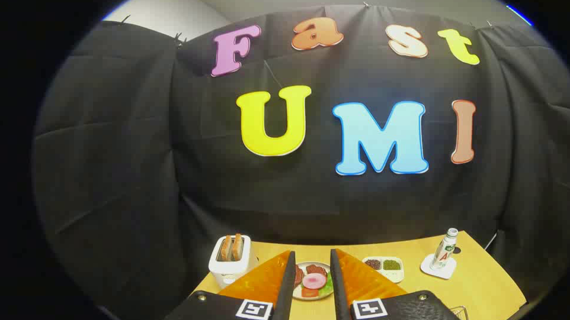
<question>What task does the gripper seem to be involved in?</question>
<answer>It seems to be handling or arranging breakfast food on a table.</answer>
<question>What is the true 3D distance from pixel (329, 170) to the toaster at (231, 259)?</question>
<answer>About 496 millimeters.</answer>
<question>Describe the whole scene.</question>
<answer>A gripper with orange and black fingers points toward a light wooden table holding a white toaster with bread in it, a plate of food, a divided tray and a bottle. Behind the table hangs a black curtain decorated with large colourful letters that spell "Fast UMI".</answer>
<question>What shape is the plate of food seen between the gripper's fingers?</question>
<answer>Round</answer>
